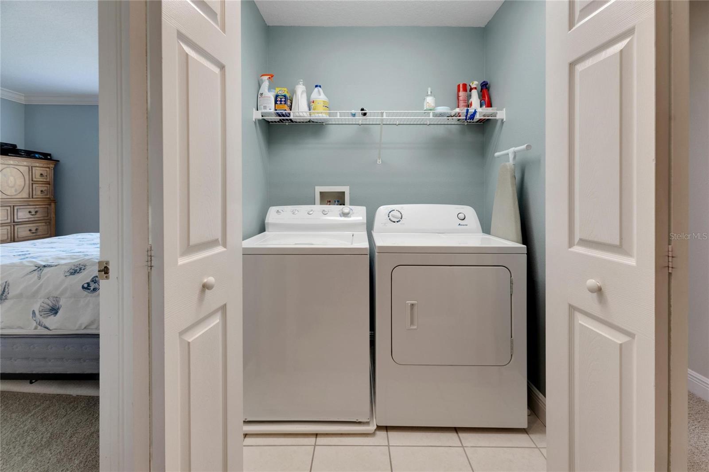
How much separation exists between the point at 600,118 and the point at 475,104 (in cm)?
149

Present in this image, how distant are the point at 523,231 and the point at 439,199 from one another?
2.27ft

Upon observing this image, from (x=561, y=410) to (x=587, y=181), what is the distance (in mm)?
716

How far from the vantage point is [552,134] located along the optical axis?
3.62ft

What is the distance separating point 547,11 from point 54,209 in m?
3.01

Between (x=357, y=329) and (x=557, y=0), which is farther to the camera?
(x=357, y=329)

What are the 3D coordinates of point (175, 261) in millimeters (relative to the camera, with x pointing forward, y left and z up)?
(755, 398, -58)

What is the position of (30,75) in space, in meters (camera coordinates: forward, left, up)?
(2.55, 2.43, 1.21)

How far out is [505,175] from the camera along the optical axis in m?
1.92

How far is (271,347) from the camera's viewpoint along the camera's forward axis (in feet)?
5.43

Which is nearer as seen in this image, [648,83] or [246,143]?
[648,83]

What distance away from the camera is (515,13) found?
1.99 meters

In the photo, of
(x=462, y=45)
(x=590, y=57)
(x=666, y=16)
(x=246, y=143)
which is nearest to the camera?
(x=666, y=16)

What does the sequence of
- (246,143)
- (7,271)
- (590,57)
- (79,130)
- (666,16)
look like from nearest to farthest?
(666,16)
(590,57)
(7,271)
(79,130)
(246,143)

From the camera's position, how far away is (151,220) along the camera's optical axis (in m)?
0.72

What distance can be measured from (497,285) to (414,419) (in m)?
0.77

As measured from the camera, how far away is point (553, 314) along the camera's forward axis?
112cm

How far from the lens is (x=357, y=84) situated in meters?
2.46

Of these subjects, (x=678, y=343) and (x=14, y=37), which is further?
(x=14, y=37)

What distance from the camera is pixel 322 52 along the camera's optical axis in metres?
2.44

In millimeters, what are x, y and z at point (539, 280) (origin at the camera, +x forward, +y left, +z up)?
(1771, -968, -230)

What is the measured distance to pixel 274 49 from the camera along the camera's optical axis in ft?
8.02

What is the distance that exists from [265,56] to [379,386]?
2.28m
